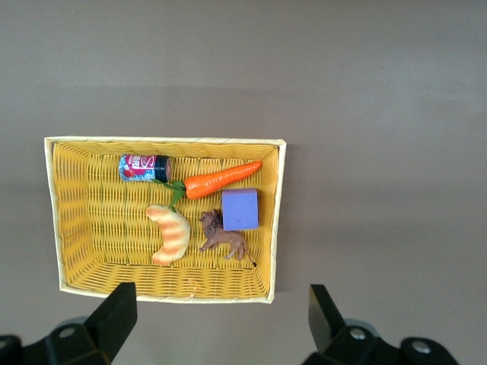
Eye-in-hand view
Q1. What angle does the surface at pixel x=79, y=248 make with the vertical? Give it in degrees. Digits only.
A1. 24

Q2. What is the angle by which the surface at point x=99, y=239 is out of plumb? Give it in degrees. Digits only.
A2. 88

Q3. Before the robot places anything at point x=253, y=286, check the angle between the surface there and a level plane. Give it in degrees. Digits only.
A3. 67

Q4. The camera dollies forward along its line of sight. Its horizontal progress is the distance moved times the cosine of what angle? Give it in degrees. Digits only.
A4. 79

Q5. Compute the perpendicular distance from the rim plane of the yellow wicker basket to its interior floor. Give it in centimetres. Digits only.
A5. 6.1

